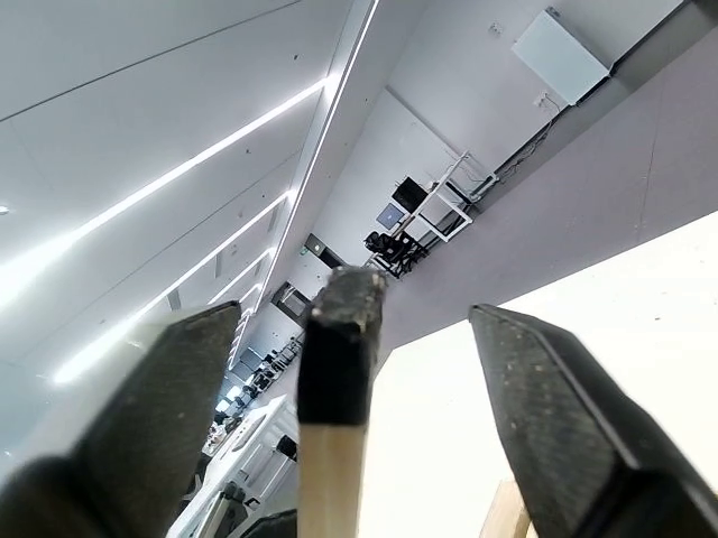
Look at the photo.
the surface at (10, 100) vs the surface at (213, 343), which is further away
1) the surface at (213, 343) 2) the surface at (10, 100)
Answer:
2)
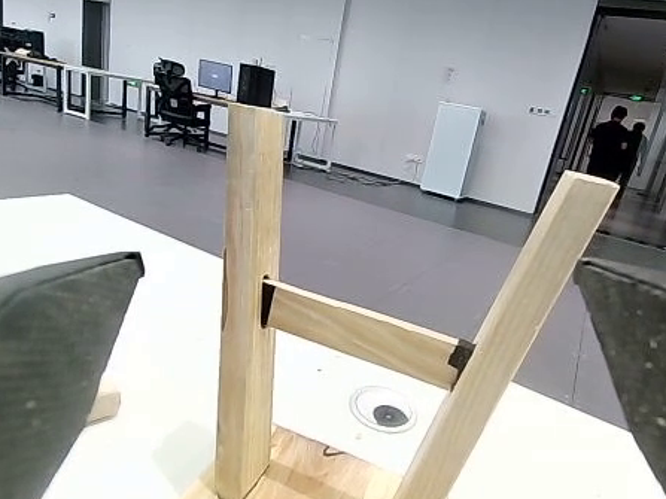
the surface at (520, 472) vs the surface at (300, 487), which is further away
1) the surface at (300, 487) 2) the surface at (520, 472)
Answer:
2)
